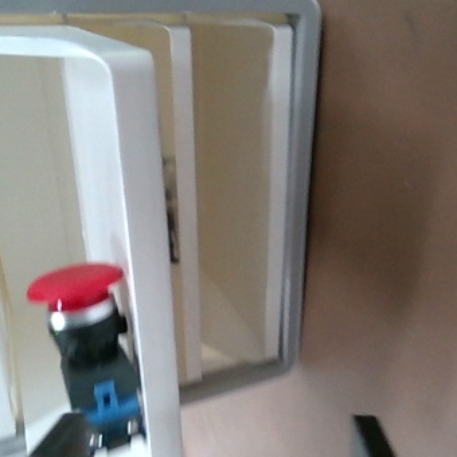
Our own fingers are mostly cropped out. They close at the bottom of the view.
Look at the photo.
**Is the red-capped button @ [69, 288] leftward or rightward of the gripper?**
left

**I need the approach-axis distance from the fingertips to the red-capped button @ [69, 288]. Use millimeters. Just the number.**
45

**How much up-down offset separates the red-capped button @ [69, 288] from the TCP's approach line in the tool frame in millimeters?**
up 45

